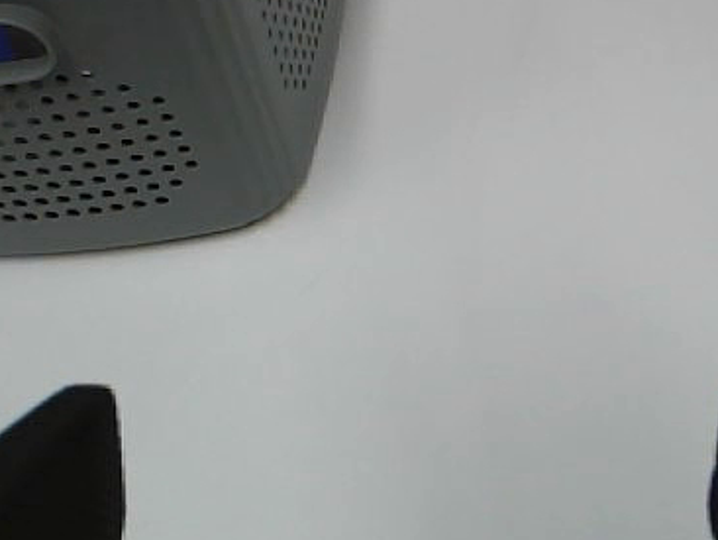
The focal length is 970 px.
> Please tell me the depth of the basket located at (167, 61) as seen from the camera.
around 37.9 cm
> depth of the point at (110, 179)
around 43.4 cm
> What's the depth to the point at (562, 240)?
around 43.9 cm
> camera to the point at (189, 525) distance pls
around 39.7 cm
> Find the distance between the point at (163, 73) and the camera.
around 38.4 cm
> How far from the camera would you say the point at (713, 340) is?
around 39.5 cm
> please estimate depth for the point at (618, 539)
around 35.9 cm
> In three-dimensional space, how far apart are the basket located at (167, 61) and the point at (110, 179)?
around 7.6 cm
